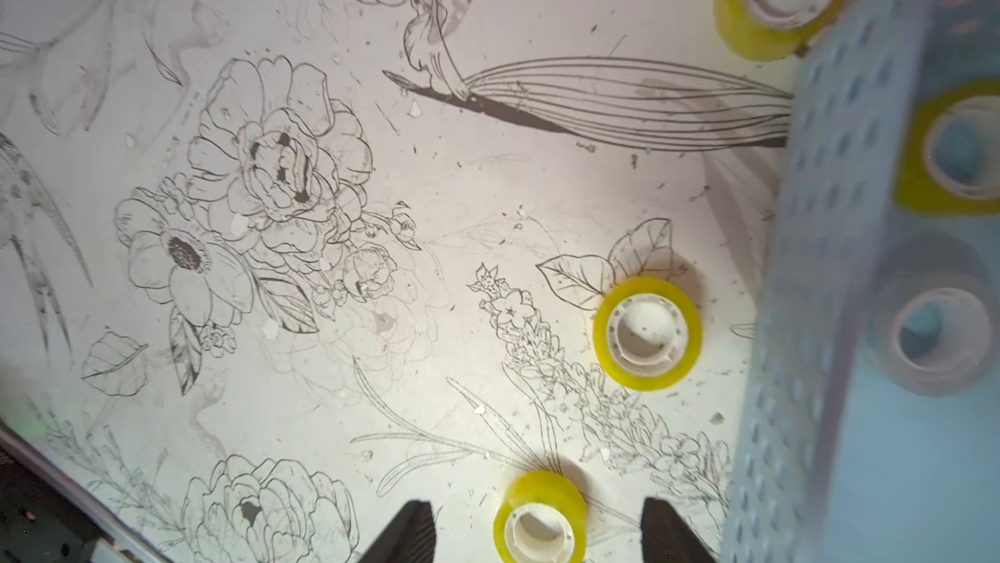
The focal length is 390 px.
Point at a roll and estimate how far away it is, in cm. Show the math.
Pixel: (544, 515)
Edge pixels: (494, 524), (586, 529)
Apparent span = √((586 − 494)² + (529 − 524)²) = 92 px
True span ≈ 4.7 cm
Depth = focal length × true span / apparent span = 390 × 4.7 / 92 = 19.9 cm
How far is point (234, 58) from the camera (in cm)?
20.8
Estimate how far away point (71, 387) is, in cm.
26.2
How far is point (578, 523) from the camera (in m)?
0.200
